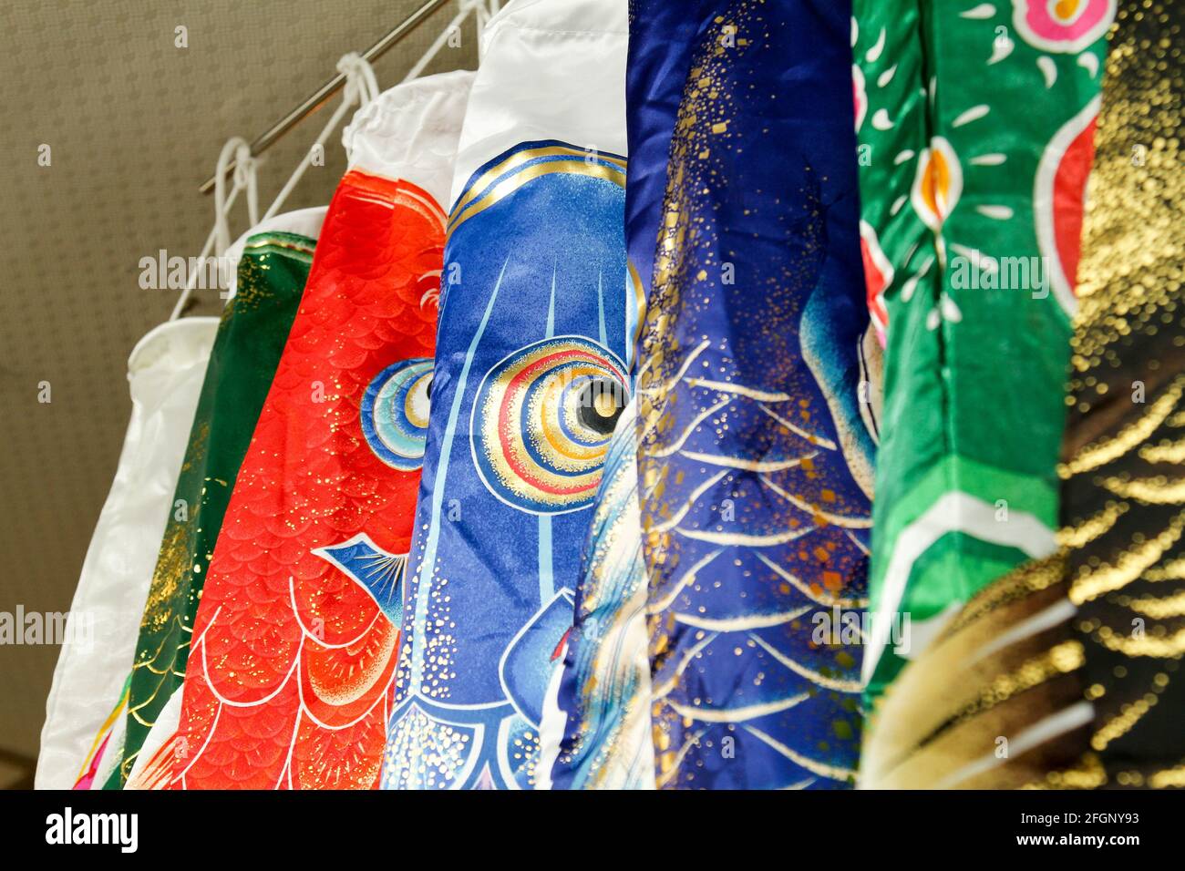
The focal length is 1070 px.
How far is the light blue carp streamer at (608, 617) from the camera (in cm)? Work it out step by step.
Opposite edges: (635, 398), (635, 788)
True size: about 16.5 cm
Size in pixels = 788 - 398 = 390 px
Depth = focal length * true size / size in pixels = 1070 * 16.5 / 390 = 45.3 cm
